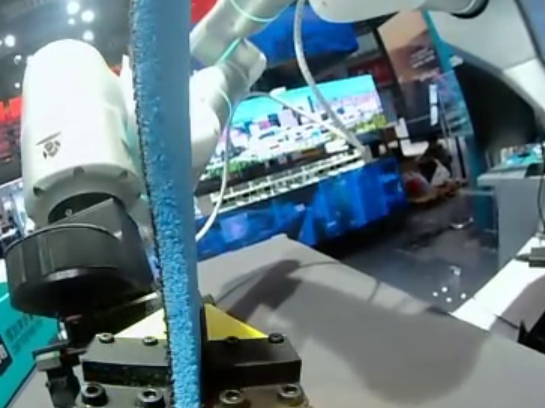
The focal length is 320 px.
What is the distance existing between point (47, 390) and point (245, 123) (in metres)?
2.35

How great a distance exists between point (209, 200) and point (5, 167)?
5.09m

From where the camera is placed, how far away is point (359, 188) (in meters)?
2.71

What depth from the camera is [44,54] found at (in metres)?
0.22

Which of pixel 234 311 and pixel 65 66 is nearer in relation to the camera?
pixel 65 66

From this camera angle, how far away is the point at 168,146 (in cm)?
5.2

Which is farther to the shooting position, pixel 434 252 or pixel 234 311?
pixel 434 252

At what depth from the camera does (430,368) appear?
0.27 meters

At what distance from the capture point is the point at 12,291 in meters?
0.11

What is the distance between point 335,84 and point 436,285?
1834mm

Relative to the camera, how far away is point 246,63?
573 millimetres

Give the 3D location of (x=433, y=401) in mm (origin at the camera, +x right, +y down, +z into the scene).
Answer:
(159, 178, 224)

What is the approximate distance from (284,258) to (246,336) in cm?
66.7

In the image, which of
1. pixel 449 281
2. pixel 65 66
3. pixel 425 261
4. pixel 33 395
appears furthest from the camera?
pixel 425 261

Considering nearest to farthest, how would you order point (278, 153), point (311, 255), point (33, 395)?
point (33, 395), point (311, 255), point (278, 153)

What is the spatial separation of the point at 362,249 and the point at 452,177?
67.00 inches

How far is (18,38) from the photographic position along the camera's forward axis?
149.53 inches

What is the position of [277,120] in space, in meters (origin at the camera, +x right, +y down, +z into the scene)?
(0.049, -0.679, 2.560)

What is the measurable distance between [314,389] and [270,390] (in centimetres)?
27.4

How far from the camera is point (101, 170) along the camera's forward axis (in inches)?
7.62

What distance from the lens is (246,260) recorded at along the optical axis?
0.81 metres

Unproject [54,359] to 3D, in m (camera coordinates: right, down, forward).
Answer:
(-0.140, 0.110, 0.159)

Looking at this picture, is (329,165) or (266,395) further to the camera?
(329,165)
